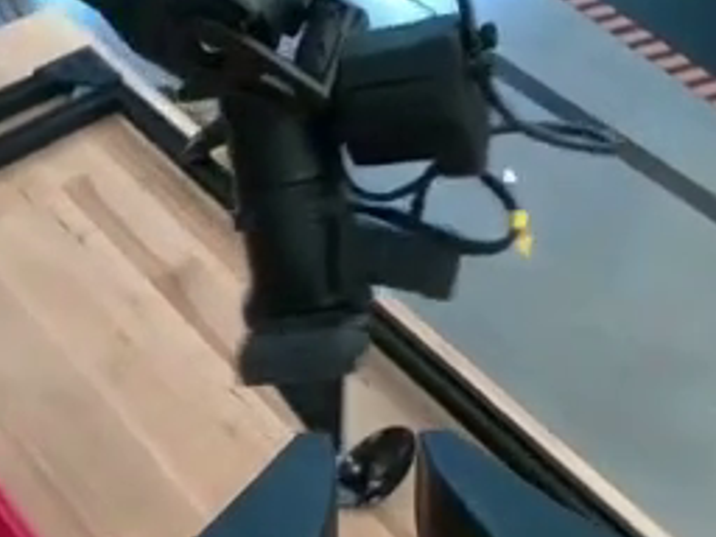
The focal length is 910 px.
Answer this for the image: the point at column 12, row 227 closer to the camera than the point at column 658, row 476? Yes.
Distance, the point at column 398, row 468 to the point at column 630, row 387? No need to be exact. It's about 1.2 m.
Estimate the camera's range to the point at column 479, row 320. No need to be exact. The point at column 479, row 320 sits about 1.8 m away.
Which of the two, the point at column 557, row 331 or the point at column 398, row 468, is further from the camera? The point at column 557, row 331 is farther.
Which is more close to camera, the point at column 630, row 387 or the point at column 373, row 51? The point at column 373, row 51, I think.
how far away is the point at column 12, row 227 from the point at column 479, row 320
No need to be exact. Just about 1.2 m.
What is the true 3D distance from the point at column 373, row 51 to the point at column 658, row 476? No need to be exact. Just about 1.4 m.
